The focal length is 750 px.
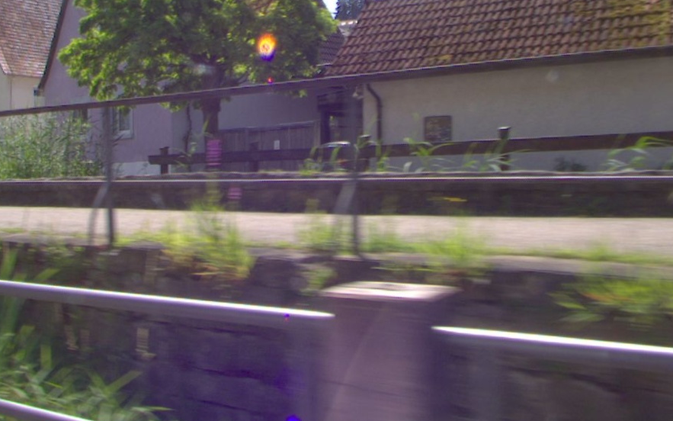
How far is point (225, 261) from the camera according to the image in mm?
4333

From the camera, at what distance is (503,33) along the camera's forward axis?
13694 millimetres

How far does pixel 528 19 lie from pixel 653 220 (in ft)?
28.1

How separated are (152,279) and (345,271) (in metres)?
1.43

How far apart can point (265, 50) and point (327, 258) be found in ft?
36.7

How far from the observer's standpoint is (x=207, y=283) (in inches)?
178

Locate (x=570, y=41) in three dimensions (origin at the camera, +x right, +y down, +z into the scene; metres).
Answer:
(3.88, -2.72, 12.85)

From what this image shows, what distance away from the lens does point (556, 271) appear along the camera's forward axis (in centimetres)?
351

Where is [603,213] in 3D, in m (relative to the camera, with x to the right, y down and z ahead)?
(2.17, 0.02, 6.36)

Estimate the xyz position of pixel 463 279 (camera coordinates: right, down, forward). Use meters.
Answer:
(0.60, 0.32, 3.68)

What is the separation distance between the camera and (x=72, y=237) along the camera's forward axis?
18.2 feet

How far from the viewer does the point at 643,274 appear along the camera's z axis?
3.31 metres

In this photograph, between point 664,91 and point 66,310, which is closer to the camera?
point 66,310

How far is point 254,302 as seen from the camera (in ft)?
14.3

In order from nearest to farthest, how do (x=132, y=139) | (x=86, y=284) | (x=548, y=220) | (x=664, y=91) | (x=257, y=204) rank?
(x=86, y=284), (x=548, y=220), (x=257, y=204), (x=664, y=91), (x=132, y=139)

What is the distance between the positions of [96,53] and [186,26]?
9.40ft

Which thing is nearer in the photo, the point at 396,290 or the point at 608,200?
the point at 396,290

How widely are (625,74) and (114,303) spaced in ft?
34.0

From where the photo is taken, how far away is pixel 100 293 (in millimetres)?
5047

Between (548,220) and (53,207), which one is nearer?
(548,220)

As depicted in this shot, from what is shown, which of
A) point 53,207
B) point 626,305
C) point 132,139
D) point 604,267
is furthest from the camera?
point 132,139

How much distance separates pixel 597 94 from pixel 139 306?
10.2m

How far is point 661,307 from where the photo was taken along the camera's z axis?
3209mm
